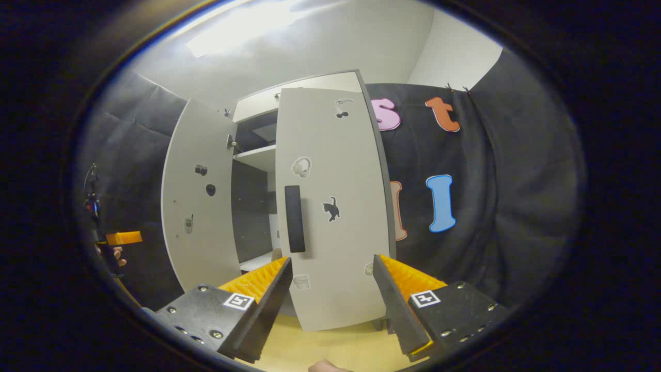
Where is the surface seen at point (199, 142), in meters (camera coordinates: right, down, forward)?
(-0.393, -0.161, 0.359)

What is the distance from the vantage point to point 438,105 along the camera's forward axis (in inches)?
28.95

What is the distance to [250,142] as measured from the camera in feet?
2.08

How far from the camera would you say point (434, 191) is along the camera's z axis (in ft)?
2.36

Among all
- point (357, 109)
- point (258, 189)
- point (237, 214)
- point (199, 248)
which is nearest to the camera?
point (199, 248)

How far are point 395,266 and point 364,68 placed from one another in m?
2.39

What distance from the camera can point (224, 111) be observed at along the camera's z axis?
98.6 cm

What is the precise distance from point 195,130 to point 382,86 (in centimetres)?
101.3

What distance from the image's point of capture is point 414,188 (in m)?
0.74

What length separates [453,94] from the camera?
716 mm

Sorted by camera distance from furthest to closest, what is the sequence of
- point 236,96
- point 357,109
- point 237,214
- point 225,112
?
point 236,96 > point 225,112 > point 237,214 > point 357,109

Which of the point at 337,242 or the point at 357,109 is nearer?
the point at 337,242

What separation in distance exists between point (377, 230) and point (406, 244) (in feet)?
1.50

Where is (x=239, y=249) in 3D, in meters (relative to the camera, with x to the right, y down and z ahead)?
(-0.342, 0.252, 0.514)

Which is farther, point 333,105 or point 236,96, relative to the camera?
point 236,96

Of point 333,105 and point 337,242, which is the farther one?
point 333,105

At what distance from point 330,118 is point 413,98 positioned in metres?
0.73

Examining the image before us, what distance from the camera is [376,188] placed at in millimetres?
409

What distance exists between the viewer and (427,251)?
0.70 meters

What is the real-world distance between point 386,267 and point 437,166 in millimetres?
815

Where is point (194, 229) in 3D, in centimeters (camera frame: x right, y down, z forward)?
(-36.6, 11.9, 32.1)

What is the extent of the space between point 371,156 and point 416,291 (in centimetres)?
38.9

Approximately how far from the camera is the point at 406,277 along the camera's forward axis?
3.84 inches
